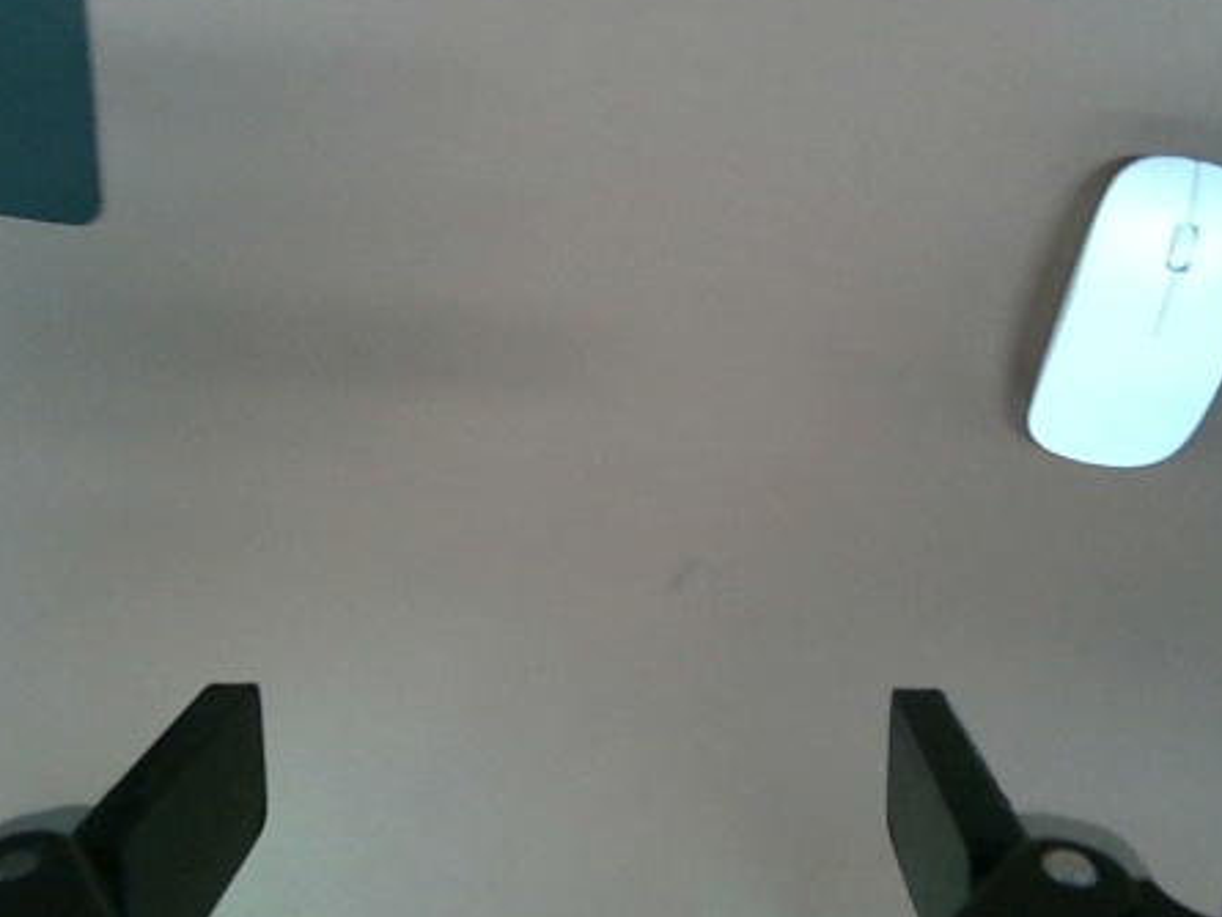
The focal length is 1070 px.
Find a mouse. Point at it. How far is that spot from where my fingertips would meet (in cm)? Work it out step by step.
Where the fingertips would meet: pixel (576, 746), depth ≈ 16.4 cm
Mouse: pixel (1162, 289), depth ≈ 34.7 cm
Forward = object depth − fingertip depth = 34.7 − 16.4 = 18.3 cm
Right of the fingertips ≈ 18.0 cm
Down from the fingertips ≈ -8.0 cm
Total distance = √(forward² + right² + down²) = √(18.3² + 18.0² + (-8.0)²) = 26.9 cm
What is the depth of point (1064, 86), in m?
0.351
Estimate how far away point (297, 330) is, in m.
0.416
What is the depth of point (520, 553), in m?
0.439
